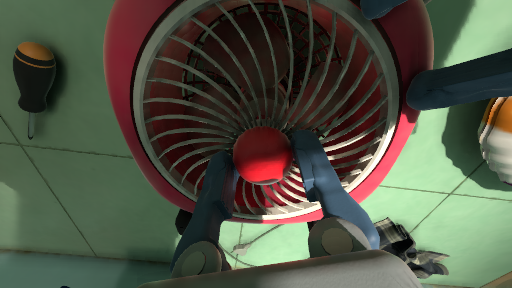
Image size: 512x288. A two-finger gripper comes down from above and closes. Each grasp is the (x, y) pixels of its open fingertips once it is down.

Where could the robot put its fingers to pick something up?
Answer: [[8, 55], [79, 85]]

